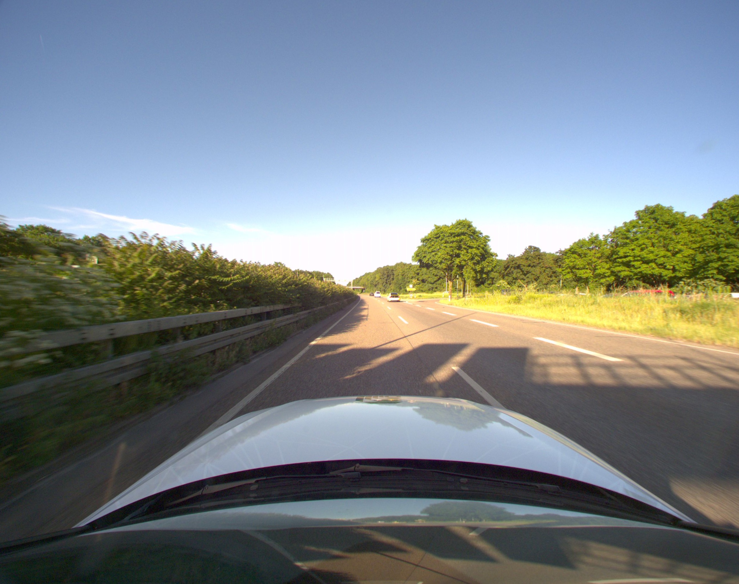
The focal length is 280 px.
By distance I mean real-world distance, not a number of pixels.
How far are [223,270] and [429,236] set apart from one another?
39.0 metres

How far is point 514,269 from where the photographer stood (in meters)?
66.6

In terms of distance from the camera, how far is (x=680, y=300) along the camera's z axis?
48.2 feet

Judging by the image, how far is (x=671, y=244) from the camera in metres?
34.1

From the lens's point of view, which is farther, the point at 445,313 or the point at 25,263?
the point at 445,313

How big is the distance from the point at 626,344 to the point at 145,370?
11.0 metres

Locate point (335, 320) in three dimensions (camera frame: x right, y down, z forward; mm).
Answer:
(-2275, 1702, 15856)

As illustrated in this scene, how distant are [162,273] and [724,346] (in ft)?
46.3

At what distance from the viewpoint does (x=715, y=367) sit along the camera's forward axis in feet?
18.0

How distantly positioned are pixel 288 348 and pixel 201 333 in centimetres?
283

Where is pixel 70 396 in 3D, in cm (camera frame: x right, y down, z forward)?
(-300, 103, 273)

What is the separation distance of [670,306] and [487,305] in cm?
1422

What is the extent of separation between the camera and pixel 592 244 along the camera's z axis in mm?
42965

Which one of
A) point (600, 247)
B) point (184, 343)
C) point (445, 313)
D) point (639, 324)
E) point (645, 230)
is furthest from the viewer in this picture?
point (600, 247)

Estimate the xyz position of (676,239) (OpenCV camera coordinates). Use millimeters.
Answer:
(40402, -6651, 37058)

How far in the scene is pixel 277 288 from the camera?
368 inches

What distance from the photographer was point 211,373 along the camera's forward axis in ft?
16.5

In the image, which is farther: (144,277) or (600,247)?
(600,247)

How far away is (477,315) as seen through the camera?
1796 cm

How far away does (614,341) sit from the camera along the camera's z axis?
27.1ft

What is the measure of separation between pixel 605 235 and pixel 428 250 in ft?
98.5

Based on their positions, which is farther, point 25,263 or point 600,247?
point 600,247

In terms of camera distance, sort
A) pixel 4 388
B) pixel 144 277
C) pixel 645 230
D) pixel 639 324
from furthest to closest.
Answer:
pixel 645 230
pixel 639 324
pixel 144 277
pixel 4 388
